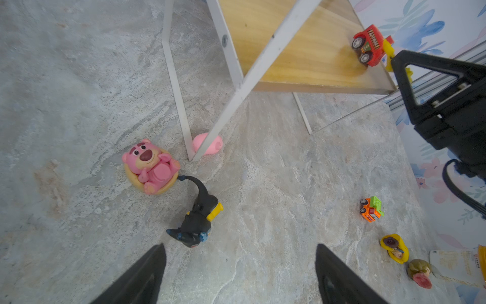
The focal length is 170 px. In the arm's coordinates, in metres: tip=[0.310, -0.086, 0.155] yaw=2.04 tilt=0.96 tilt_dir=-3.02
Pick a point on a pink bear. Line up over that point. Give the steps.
Pink bear: at (151, 168)
Going straight down, the gripper lands at: (193, 245)
Offset right in the image ≈ -0.055 m
Offset up in the image ≈ 0.075 m
Image right, in the arm's axes = (cos(yaw), sin(yaw)) = (cos(2.04), sin(2.04)) = (-0.452, 0.892)
Image up, in the arm's axes = (-sin(yaw), cos(yaw)) = (-0.892, -0.452)
Move = offset right × image right + offset up × image up = -0.055 × (-0.452, 0.892) + 0.075 × (-0.892, -0.452) = (-0.042, -0.083) m
New position = tip + move = (0.310, -0.086) + (-0.042, -0.083) = (0.268, -0.169) m
Distance to move = √((-0.042)² + (-0.083)²) = 0.093 m
Lined up to begin with (within 0.02 m)? 0.093 ≥ 0.02, so no
